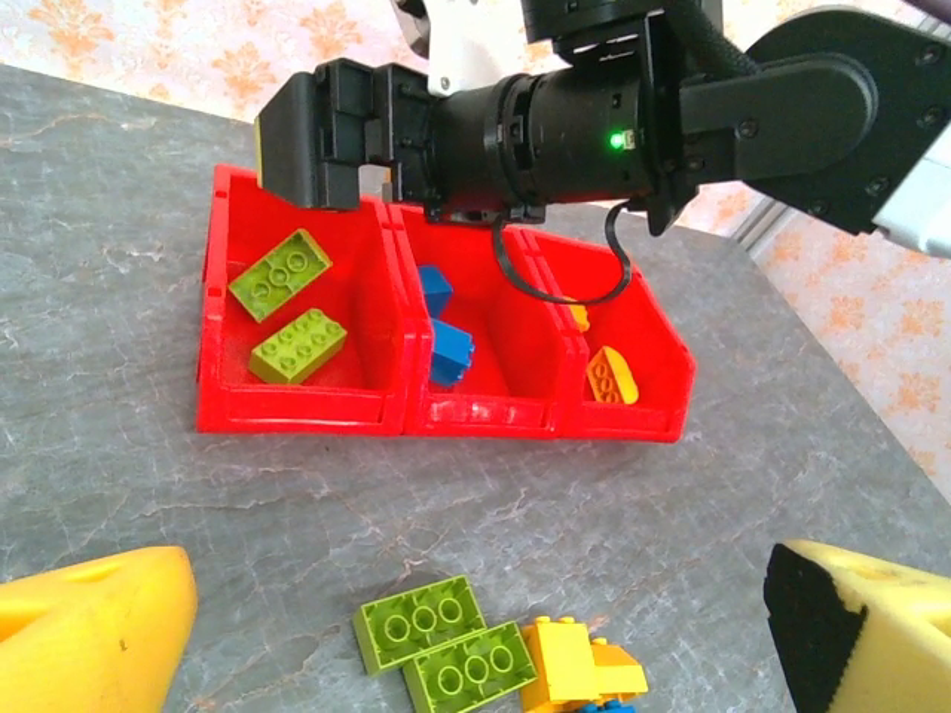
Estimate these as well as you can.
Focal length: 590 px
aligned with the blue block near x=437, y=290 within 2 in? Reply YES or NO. NO.
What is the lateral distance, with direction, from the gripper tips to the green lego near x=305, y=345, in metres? left 0.114
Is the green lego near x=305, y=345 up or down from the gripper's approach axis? down
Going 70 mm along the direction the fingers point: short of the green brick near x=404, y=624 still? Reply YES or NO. YES.
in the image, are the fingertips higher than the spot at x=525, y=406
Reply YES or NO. NO.
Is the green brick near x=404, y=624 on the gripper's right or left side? left
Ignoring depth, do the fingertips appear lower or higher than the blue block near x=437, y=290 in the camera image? Lower.
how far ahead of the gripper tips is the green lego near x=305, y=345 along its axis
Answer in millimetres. 284
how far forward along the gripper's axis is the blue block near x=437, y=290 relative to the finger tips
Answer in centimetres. 37.6
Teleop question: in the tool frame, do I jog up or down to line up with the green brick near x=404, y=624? down
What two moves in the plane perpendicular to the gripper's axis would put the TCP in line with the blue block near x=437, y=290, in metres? left 0.031 and down 0.083
